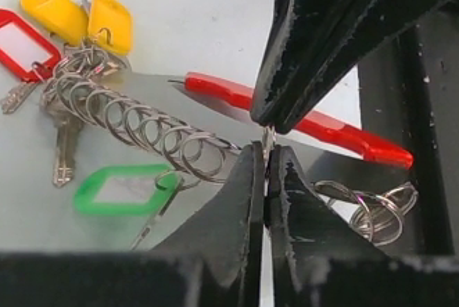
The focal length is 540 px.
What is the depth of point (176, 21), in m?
0.294
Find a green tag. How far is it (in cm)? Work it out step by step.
Location: (113, 191)
Edges: (126, 167), (126, 214)
Span in pixels = 214 - 167 = 47 px
Physical span: about 1.8 cm
Depth = focal length * physical span / span in pixels = 540 * 1.8 / 47 = 20.7 cm
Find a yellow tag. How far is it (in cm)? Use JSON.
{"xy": [61, 14], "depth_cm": 26.6}
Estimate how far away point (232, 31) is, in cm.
30.3
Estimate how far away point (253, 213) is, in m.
0.094
